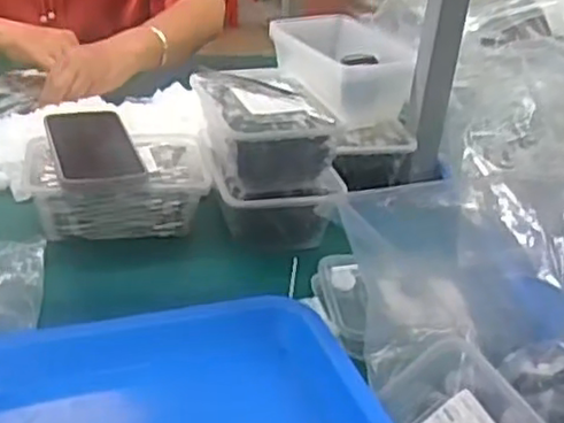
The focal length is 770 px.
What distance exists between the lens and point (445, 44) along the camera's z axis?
784mm

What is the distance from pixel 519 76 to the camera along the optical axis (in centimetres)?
78.8

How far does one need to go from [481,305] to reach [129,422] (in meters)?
0.306

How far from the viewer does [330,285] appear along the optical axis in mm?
669

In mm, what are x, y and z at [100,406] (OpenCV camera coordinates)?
(-125, 134, 521)

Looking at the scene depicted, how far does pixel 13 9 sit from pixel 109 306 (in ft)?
2.197

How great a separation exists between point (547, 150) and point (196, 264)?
35.6 cm

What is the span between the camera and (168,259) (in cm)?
70.9

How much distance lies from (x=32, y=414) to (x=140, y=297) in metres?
0.178

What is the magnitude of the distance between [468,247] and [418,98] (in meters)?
0.218

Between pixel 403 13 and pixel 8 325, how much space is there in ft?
1.873

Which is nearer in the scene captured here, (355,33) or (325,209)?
(325,209)

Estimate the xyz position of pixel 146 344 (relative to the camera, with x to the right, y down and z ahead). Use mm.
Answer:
(-99, 97, 558)

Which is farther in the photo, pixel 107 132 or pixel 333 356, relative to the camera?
pixel 107 132

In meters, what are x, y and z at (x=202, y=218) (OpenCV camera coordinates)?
(-0.078, 0.007, 0.750)

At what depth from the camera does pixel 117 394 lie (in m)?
0.530

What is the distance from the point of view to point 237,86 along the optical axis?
744 mm

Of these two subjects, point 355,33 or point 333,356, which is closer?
point 333,356

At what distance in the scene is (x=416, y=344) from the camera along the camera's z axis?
535 millimetres

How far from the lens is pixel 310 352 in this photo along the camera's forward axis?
0.546 metres

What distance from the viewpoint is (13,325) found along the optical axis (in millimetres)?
597

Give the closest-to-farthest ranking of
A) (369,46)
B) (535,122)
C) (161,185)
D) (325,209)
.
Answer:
(325,209) → (161,185) → (535,122) → (369,46)

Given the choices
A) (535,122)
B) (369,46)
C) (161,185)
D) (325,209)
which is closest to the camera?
(325,209)
